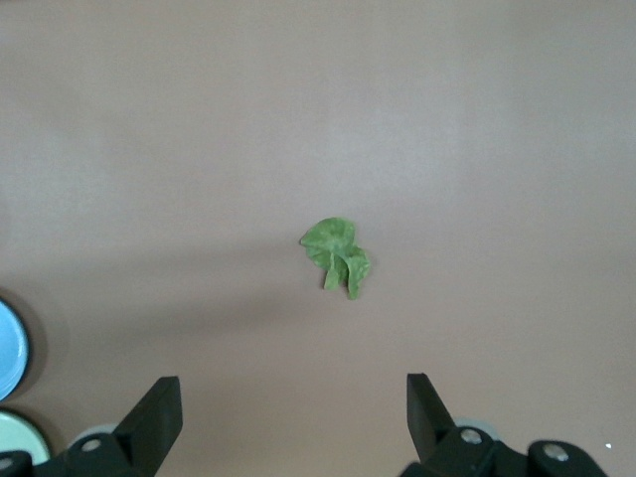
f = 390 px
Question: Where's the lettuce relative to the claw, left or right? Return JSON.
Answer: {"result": "right"}

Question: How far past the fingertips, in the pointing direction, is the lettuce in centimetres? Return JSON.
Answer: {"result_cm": 41.7}

